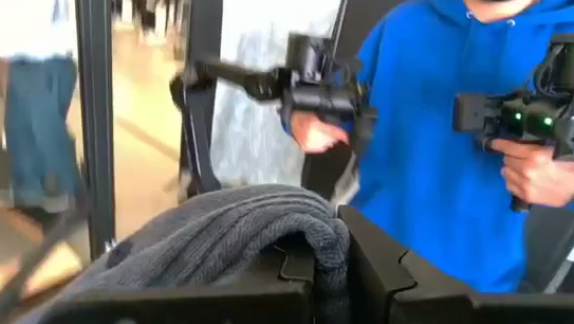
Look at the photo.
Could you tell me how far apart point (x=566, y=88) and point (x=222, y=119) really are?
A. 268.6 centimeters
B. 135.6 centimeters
A
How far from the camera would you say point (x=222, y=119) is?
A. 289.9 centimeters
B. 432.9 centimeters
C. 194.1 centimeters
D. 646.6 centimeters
A
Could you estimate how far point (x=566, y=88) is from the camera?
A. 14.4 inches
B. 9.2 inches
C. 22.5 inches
A
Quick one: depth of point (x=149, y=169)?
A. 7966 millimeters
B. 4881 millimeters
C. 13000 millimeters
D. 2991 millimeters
D
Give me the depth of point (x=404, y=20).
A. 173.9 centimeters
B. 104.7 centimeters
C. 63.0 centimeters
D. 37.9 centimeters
C
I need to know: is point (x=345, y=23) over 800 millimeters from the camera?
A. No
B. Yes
B
